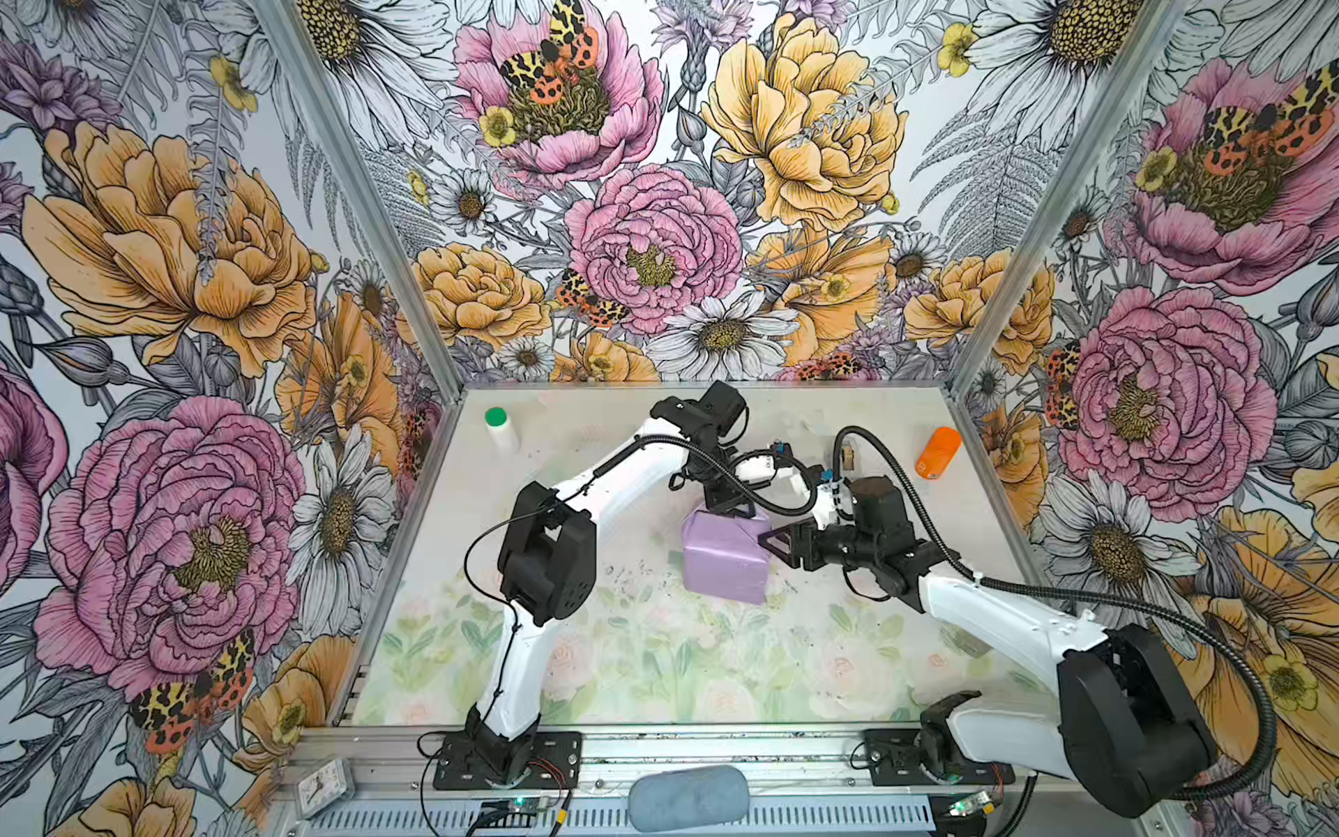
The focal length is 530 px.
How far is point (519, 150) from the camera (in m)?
0.893
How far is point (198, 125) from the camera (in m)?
0.620
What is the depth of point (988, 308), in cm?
112.6
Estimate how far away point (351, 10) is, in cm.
74.6
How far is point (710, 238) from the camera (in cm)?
101.4
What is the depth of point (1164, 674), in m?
0.437
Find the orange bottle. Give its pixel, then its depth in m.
(940, 448), 1.055 m
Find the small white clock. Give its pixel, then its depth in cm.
(330, 784), 71.6 cm
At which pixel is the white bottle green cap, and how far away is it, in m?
(500, 427), 1.055 m
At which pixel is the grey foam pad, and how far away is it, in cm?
(707, 794), 69.7 cm
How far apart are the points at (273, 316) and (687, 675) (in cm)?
79.3
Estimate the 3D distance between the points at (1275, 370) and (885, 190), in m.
0.591
